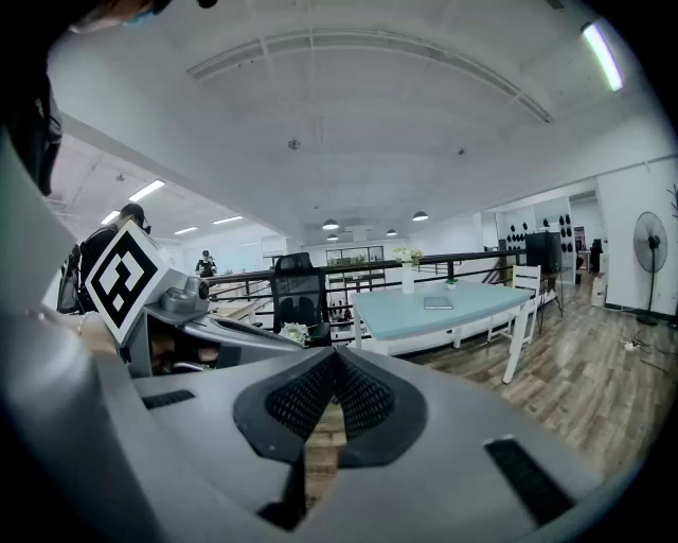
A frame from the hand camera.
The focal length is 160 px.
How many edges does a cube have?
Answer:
A cube has 12 edges.
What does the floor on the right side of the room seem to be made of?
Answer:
Wood or wood-look planks
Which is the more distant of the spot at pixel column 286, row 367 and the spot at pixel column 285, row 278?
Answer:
spot at pixel column 285, row 278
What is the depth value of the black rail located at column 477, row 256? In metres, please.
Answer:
1.54
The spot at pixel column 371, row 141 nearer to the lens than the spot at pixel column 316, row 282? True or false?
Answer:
False
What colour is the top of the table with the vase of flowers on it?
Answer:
Pale blue-green
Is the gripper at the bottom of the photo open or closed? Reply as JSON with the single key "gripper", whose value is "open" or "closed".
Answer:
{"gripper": "closed"}
